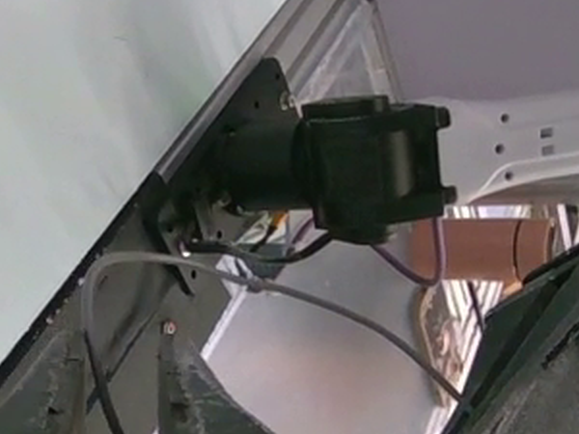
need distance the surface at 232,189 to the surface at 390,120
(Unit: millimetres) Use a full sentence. The 3D distance between the surface at 232,189 and the surface at 390,120 comes to 124 millimetres.
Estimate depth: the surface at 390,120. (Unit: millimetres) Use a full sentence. Looking through the camera, the surface at 390,120 is about 501 millimetres away.
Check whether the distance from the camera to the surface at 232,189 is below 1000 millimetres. yes
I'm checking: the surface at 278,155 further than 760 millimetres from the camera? no
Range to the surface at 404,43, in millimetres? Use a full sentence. In this image, the depth of the surface at 404,43 is roughly 850 millimetres.
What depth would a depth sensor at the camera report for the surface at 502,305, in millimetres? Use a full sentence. From the viewpoint of this photo, the surface at 502,305 is 244 millimetres away.
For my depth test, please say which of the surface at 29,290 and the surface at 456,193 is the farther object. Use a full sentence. As for the surface at 29,290 and the surface at 456,193, the farther away is the surface at 456,193.
